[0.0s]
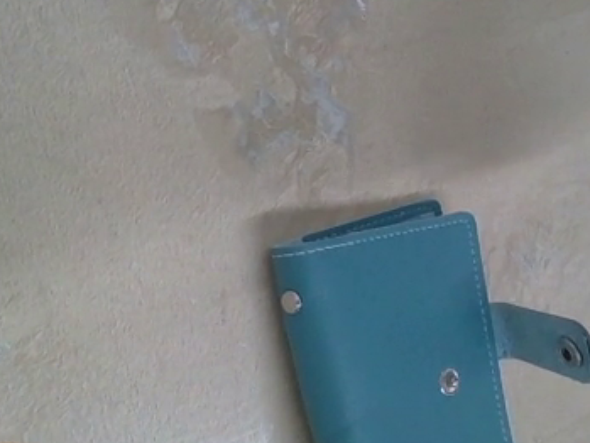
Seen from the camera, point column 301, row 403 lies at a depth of 19.6 cm.
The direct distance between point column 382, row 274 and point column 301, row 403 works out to 4.5 cm.
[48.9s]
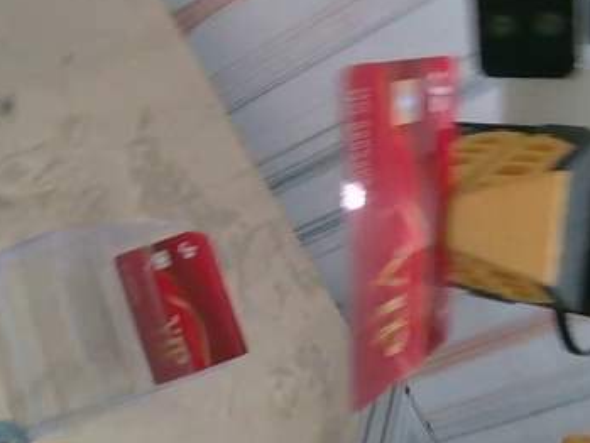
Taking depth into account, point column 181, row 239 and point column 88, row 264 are 7.3 cm apart.
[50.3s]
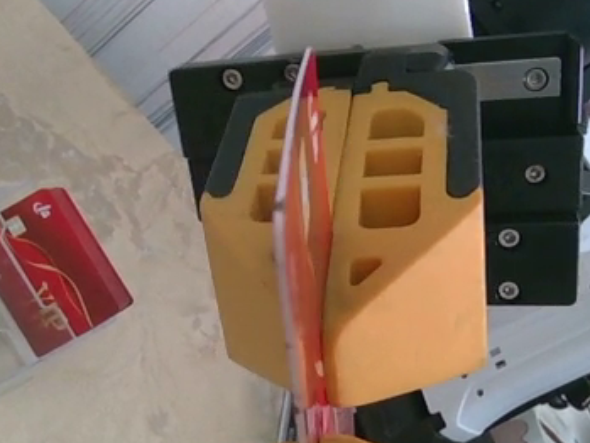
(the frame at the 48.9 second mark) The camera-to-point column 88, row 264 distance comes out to 45.2 cm.
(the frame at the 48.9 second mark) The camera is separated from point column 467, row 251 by 18.9 cm.
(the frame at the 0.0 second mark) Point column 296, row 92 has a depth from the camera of 20.2 cm.
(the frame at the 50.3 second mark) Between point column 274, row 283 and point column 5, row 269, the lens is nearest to point column 274, row 283.
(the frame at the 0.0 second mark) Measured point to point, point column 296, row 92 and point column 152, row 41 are 4.7 cm apart.
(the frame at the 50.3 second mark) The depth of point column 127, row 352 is 49.4 cm.
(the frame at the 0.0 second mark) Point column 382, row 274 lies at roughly 19.5 cm from the camera.
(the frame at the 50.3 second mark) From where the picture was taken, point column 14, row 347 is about 41.3 cm away.
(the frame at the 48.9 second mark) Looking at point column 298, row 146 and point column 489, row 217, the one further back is point column 298, row 146.
